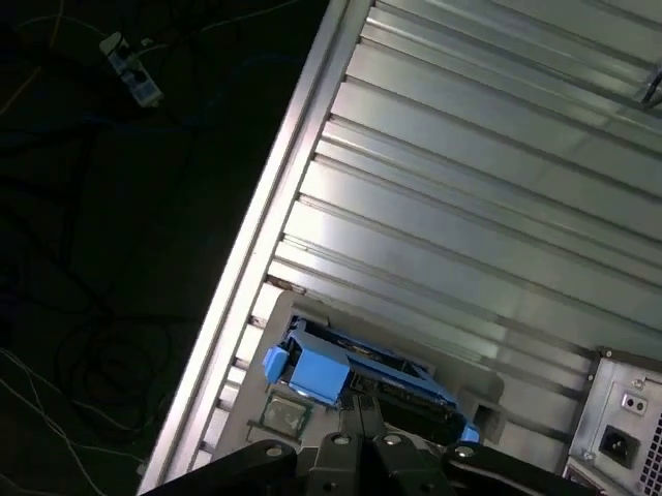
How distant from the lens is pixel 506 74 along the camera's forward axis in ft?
1.268

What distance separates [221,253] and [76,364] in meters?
0.534

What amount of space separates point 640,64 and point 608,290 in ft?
0.727

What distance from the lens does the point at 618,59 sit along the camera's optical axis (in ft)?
1.282

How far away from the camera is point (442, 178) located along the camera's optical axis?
1.247ft

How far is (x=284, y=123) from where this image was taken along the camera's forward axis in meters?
0.376

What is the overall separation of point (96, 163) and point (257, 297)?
107.2 cm

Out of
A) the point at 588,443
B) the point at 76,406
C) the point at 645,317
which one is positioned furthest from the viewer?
the point at 76,406

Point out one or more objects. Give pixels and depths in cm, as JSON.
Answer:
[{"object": "ribbed metal table", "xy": [467, 208], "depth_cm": 37.9}]

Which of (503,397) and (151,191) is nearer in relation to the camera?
(503,397)

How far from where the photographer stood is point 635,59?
39.1 centimetres

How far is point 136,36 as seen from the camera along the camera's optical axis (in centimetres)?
120.4

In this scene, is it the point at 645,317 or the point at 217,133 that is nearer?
the point at 645,317

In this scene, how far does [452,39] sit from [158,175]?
1.028 metres

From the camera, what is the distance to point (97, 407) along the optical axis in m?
1.186

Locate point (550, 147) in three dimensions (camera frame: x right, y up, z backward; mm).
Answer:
(208, 101, -384)

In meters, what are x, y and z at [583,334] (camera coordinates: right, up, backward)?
(0.235, -0.075, -0.376)

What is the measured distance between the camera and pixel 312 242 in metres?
0.374
